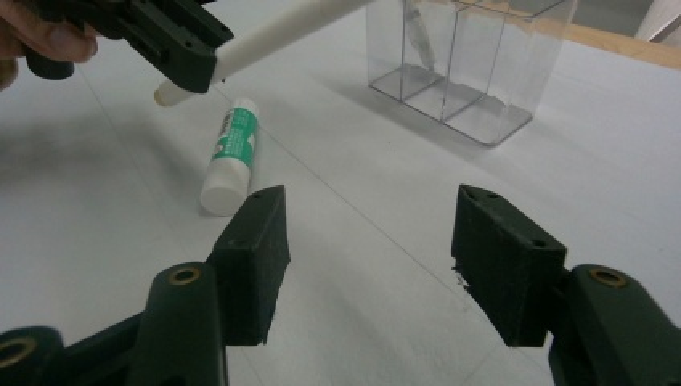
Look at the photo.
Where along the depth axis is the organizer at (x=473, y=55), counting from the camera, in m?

Close to 0.210 m.

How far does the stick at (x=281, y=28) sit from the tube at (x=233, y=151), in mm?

The distance is about 100 mm.

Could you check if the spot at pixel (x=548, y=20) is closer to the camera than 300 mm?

yep

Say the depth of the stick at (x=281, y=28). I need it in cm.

It's 13.5 cm away.

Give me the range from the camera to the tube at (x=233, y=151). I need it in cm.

21.7 cm or so.

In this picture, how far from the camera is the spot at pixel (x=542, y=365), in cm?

14.2 cm from the camera.

